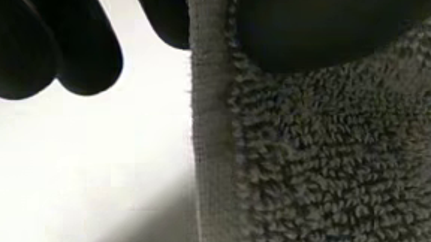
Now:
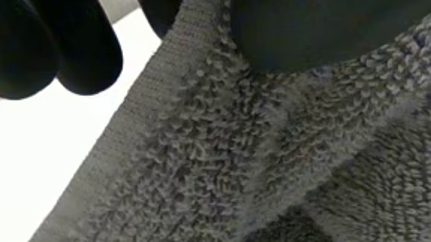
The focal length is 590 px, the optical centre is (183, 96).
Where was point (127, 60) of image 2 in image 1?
out of view
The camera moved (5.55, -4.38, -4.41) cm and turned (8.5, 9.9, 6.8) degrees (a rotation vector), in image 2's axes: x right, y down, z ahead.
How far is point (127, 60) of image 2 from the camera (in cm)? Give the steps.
Match in image 1: out of view, so can't triangulate
Depth ≈ 66.2 cm
